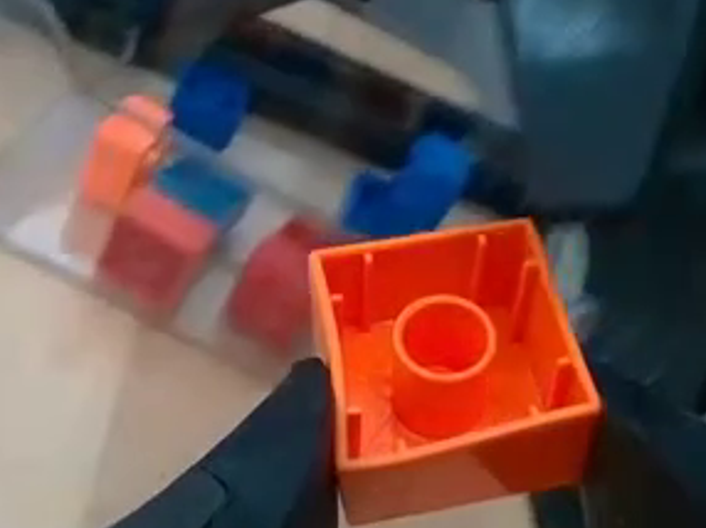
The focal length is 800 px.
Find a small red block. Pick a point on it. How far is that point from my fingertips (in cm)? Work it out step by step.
Where the fingertips would meet: pixel (451, 411), depth ≈ 11.0 cm
Small red block: pixel (164, 238), depth ≈ 28.4 cm
Forward = object depth - fingertip depth = 28.4 - 11.0 = 17.4 cm
Right of the fingertips ≈ -8.6 cm
Down from the fingertips ≈ -3.1 cm
Distance = sqrt(forward^2 + right^2 + down^2) = sqrt(17.4^2 + (-8.6)^2 + (-3.1)^2) = 19.7 cm
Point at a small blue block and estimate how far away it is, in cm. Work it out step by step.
Position in the image: (213, 90)
Edge pixels: (176, 87), (241, 119)
Span in pixels = sqrt((241 - 176)^2 + (119 - 87)^2) = 72 px
Real span ≈ 3.5 cm
Distance = focal length * real span / span in pixels = 800 * 3.5 / 72 = 38.9 cm
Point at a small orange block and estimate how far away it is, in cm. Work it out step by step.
Position in the image: (127, 144)
Edge pixels: (106, 206), (143, 96)
Span in pixels = sqrt((143 - 106)^2 + (206 - 96)^2) = 116 px
Real span ≈ 4.9 cm
Distance = focal length * real span / span in pixels = 800 * 4.9 / 116 = 33.8 cm
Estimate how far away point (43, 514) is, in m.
0.23
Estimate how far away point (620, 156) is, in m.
0.09
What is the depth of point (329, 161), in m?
0.43
